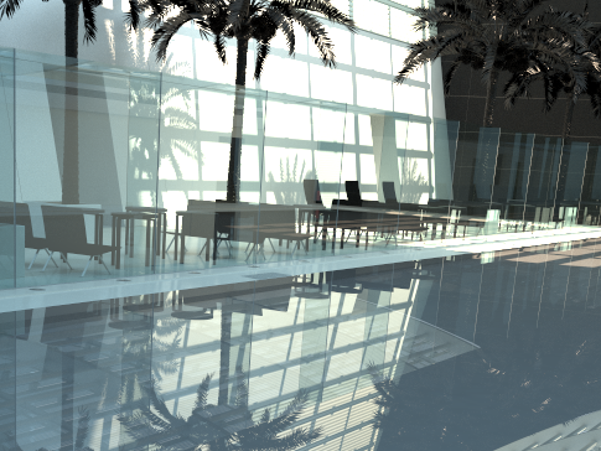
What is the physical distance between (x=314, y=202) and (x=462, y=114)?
24274mm

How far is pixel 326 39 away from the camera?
26138 millimetres

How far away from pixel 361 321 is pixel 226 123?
5.35 metres

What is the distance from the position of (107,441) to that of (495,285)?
38.5ft

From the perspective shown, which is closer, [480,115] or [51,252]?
[51,252]

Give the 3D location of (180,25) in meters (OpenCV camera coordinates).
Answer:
(-2.68, -4.27, 25.49)

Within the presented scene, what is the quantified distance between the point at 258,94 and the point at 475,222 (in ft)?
35.6

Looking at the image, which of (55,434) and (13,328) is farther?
(13,328)

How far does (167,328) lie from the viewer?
10.9m

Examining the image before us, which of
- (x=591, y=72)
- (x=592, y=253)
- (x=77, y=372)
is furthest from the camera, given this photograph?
(x=591, y=72)

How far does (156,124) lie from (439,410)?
8.26 meters

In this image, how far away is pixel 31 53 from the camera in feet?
42.4

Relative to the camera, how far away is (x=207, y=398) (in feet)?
25.5

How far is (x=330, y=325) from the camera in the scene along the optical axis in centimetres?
1187

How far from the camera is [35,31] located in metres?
22.9

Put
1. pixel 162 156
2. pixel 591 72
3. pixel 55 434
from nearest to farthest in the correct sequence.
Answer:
pixel 55 434
pixel 162 156
pixel 591 72

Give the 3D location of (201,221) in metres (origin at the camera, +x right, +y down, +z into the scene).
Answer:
(-1.46, -0.06, 16.29)

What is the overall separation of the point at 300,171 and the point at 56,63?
6348 mm

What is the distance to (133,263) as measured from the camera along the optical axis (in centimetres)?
1487

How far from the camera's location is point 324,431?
7.01 metres

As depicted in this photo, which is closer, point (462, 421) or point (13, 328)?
point (462, 421)

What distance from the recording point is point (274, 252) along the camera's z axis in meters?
18.3

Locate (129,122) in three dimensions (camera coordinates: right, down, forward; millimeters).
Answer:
(-2219, -1302, 14611)
